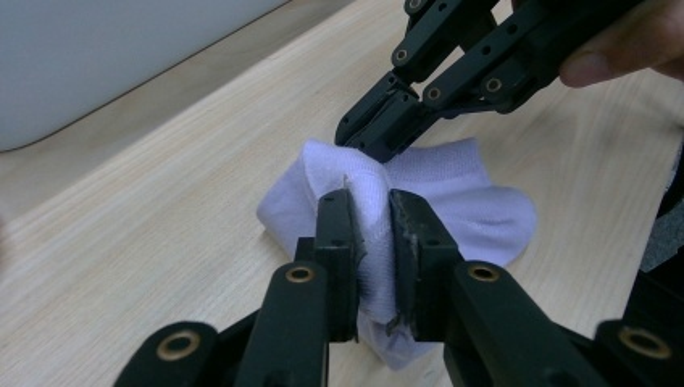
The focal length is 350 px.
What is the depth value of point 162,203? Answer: About 16.0 cm.
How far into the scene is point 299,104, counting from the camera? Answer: About 20.3 cm.
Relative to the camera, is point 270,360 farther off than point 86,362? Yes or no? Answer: No.
